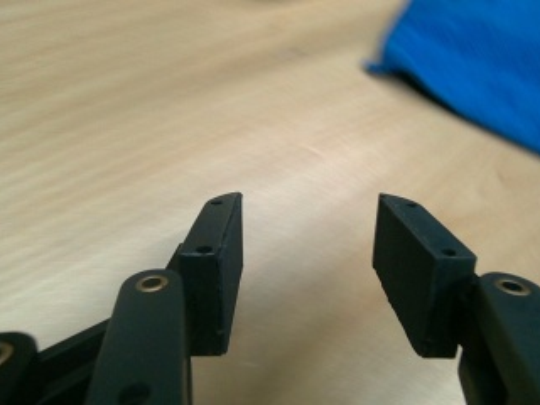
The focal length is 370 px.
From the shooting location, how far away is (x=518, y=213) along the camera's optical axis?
7.12 inches

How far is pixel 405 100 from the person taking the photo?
21.1 cm

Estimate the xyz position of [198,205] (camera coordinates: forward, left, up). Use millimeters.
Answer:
(151, 29, -1)

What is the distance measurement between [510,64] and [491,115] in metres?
0.06

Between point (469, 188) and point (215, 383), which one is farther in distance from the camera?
point (469, 188)

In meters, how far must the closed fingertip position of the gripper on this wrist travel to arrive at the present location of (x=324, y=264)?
0.04

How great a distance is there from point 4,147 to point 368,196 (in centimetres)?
15.6

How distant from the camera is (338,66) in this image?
0.707 ft

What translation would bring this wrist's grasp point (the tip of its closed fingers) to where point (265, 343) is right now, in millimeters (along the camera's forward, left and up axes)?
(16, 13, -42)

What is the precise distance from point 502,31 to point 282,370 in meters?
0.27

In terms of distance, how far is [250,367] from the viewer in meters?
0.12

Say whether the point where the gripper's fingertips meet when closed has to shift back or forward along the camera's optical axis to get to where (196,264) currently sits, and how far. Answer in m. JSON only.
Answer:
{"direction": "back", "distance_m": 0.041}

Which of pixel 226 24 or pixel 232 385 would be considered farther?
pixel 226 24

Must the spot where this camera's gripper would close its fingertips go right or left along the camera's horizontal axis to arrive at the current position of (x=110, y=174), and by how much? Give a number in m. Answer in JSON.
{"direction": "left", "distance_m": 0.077}

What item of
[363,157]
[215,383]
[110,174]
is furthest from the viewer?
[363,157]

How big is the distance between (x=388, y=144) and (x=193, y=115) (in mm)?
100

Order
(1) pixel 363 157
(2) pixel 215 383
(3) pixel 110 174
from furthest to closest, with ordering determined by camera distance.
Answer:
(1) pixel 363 157
(3) pixel 110 174
(2) pixel 215 383

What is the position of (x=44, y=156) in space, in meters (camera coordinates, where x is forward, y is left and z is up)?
(0.150, 0.092, 0.019)

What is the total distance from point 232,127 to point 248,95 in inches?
0.96

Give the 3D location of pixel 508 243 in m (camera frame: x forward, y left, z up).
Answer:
(0.170, -0.112, -0.019)

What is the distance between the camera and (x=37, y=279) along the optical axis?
126 mm

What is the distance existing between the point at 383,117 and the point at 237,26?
0.10 meters

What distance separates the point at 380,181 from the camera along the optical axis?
0.17 metres

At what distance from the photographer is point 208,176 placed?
159mm

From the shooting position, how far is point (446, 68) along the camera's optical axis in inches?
9.01

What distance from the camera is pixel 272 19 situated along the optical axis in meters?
0.23

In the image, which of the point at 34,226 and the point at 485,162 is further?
the point at 485,162
